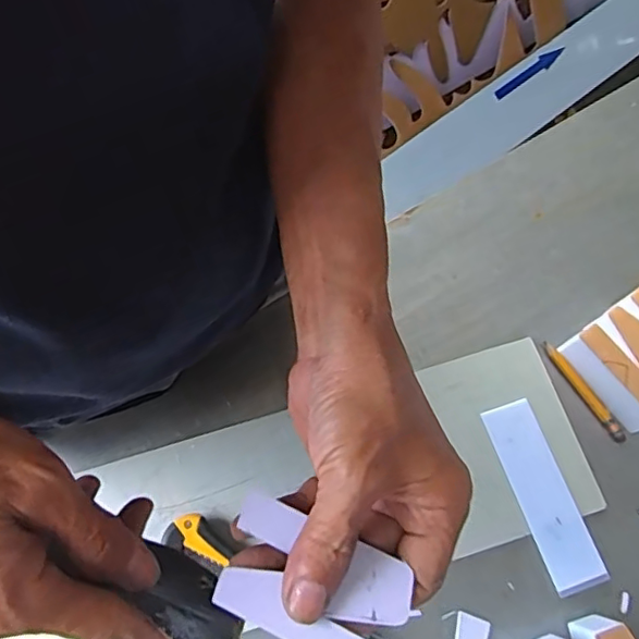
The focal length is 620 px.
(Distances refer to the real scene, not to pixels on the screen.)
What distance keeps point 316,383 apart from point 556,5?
1511mm

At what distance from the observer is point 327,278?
0.940ft

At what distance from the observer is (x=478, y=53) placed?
143.9 centimetres

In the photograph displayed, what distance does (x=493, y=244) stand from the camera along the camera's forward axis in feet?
1.776

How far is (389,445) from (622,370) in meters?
0.276

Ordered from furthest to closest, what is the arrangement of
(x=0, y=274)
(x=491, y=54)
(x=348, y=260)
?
(x=491, y=54) → (x=348, y=260) → (x=0, y=274)

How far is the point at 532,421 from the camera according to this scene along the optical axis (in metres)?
0.476

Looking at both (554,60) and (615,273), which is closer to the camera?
(615,273)

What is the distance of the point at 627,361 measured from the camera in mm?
455

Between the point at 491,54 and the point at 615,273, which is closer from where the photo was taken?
the point at 615,273

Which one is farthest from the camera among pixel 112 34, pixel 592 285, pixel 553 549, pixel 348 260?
pixel 592 285

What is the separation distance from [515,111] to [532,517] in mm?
1266

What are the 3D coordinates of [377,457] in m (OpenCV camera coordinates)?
(0.023, 0.056, 0.249)

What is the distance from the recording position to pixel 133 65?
23.5 cm

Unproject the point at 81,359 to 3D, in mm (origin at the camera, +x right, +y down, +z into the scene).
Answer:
(-120, 20, 307)

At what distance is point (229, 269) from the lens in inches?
13.17

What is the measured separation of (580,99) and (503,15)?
0.297 m

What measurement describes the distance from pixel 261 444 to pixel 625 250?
13.85 inches

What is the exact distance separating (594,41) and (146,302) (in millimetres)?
1586

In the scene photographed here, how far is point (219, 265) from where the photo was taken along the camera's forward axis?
1.068 ft

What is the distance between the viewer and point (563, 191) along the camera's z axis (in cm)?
56.0

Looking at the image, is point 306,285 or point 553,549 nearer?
point 306,285

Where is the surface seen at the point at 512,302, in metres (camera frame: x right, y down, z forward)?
(0.161, -0.014, 0.526)
